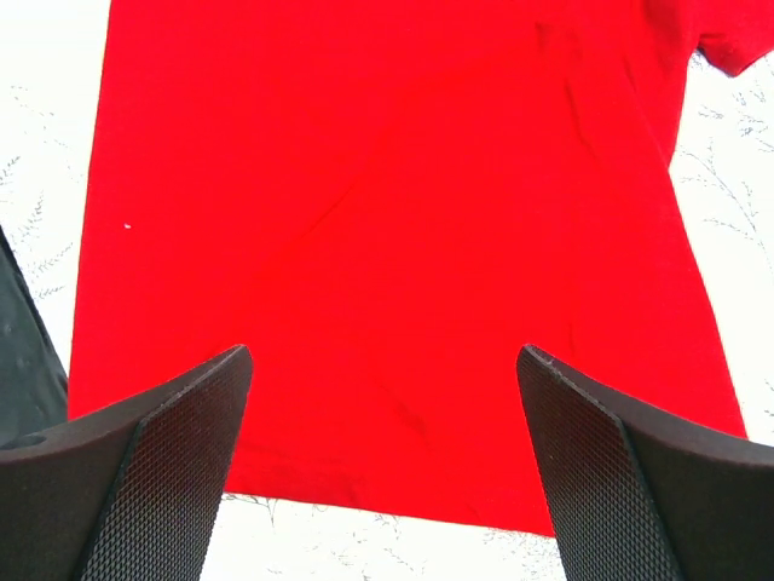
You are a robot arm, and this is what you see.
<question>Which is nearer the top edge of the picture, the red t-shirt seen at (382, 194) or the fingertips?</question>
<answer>the red t-shirt seen at (382, 194)</answer>
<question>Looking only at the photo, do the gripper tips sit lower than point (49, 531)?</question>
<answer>no</answer>
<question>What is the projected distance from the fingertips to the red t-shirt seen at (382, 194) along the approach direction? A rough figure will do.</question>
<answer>6 in</answer>
